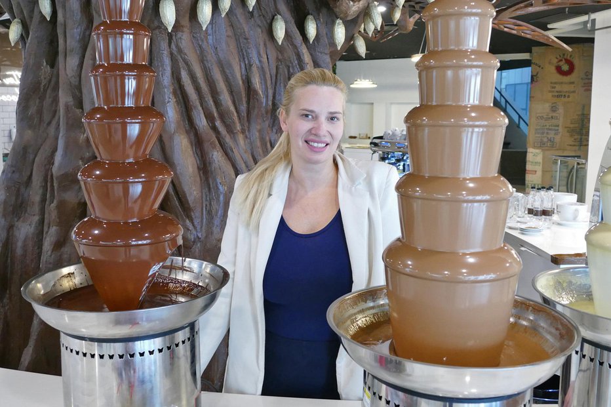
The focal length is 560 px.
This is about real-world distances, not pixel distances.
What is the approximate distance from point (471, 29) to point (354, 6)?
2.43 metres

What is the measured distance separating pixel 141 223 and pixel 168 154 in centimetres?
181

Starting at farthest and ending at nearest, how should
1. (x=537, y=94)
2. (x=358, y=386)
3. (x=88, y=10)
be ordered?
1. (x=537, y=94)
2. (x=88, y=10)
3. (x=358, y=386)

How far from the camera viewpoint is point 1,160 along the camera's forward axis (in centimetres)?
708

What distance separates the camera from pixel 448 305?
68 cm

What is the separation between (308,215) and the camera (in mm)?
1749

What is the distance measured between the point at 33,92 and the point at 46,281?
7.50 ft

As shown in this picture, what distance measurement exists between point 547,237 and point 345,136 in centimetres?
1215

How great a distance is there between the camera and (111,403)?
920 millimetres

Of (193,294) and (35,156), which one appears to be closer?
(193,294)

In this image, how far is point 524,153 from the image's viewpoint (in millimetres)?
13289

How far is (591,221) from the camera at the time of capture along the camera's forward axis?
3102 mm

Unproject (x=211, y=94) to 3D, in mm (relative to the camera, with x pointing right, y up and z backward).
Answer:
(-470, 547, -2783)

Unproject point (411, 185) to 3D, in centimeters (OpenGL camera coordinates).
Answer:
(13, 2, -70)

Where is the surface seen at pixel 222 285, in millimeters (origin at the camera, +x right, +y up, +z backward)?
(-141, -140, -951)

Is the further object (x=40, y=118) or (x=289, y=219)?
(x=40, y=118)

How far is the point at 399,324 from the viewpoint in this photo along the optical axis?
741 millimetres

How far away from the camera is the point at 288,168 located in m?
1.79

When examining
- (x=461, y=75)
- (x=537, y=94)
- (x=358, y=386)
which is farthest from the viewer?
(x=537, y=94)

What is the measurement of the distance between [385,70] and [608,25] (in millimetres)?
7161

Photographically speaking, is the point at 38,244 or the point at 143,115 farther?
the point at 38,244

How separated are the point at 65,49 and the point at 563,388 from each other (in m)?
2.66

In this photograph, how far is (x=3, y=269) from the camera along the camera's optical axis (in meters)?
3.07
